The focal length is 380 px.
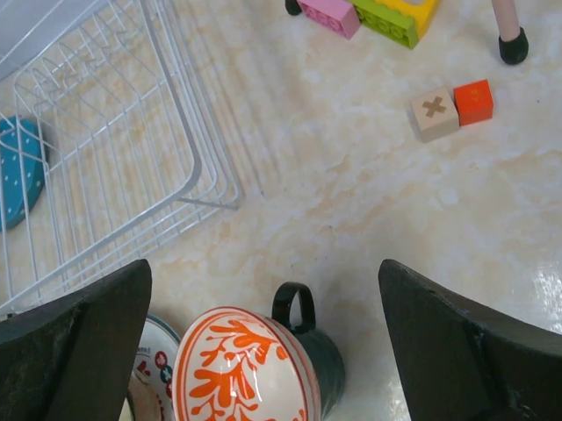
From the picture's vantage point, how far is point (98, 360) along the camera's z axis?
0.330ft

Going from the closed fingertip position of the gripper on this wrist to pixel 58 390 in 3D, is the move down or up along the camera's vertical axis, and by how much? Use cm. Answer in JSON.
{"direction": "down", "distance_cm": 1.8}

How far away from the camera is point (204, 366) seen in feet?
0.905

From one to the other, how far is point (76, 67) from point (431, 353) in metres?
0.676

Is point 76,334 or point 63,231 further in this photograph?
point 63,231

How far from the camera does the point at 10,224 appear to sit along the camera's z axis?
1.862 ft

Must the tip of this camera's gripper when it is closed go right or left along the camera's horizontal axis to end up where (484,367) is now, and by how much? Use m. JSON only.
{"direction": "right", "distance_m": 0.048}

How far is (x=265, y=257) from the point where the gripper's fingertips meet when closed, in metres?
0.234

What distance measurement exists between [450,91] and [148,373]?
41.2cm

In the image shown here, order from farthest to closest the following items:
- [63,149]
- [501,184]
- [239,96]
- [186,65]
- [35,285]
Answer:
[63,149] → [186,65] → [239,96] → [35,285] → [501,184]

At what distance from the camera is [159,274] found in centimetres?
43.6

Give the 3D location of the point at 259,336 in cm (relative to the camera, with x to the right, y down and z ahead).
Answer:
(-1.6, 9.1, 27.4)

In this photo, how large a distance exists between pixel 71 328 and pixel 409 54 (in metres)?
0.366

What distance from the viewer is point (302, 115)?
1.302 ft

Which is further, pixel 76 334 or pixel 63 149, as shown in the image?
pixel 63 149

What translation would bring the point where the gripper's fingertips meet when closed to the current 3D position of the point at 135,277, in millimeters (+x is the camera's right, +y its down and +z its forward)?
(-43, 1, -21)

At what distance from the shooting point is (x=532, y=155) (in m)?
0.298

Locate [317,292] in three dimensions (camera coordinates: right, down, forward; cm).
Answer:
(3.4, 7.6, 35.0)

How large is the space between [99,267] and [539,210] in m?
0.476

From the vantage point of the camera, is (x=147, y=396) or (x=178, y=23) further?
(x=178, y=23)

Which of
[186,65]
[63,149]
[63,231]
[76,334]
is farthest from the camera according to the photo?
[63,149]

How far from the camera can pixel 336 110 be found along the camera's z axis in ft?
1.250

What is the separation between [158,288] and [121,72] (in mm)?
325

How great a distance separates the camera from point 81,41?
24.03 inches

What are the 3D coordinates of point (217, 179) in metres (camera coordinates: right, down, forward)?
(-0.069, -0.034, 0.409)

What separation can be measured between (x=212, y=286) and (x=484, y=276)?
25.5cm

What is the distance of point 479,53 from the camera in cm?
33.2
